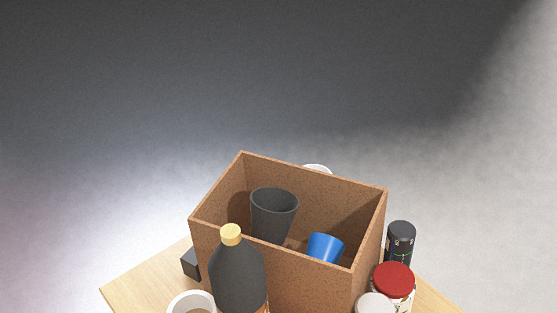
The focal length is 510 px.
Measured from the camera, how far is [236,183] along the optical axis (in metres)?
1.028

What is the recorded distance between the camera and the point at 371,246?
2.951 feet

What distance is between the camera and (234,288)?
76.1cm

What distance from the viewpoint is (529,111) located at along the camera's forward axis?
2.619 m

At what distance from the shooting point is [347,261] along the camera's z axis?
3.513 ft

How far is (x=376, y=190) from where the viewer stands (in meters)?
0.925

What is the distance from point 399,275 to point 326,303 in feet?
0.508

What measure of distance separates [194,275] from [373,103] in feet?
6.245

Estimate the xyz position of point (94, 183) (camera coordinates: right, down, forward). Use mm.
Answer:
(-847, 123, 2366)

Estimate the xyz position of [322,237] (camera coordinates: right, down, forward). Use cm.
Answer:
(7.8, 14.2, 90.1)

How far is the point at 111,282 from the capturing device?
41.80 inches

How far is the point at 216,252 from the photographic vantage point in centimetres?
76.7

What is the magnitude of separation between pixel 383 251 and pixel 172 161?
155.9cm

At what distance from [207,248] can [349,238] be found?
29.6 cm

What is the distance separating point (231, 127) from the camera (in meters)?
2.638

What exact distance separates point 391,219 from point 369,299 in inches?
50.71

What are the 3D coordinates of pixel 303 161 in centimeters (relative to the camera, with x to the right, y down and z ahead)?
(12.0, 2.6, 240.9)
